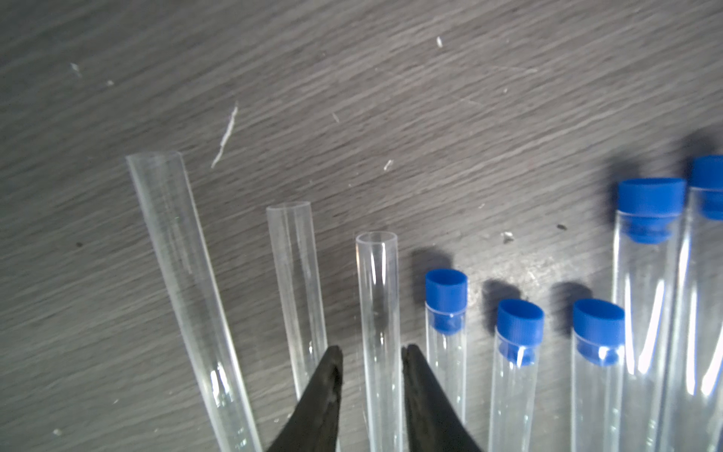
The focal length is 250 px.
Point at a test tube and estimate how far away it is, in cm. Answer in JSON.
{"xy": [520, 316], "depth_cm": 9.2}
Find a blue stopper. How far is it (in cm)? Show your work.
Pixel: (445, 284)
Opposite edges: (426, 301), (467, 301)
Apparent size = 467 - 426 = 41 px
Real size: about 1.4 cm
Depth = focal length * real size / apparent size = 250 * 1.4 / 41 = 8.5 cm
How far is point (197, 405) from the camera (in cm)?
11.4
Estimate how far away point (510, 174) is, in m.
0.094
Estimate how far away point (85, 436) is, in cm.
11.8
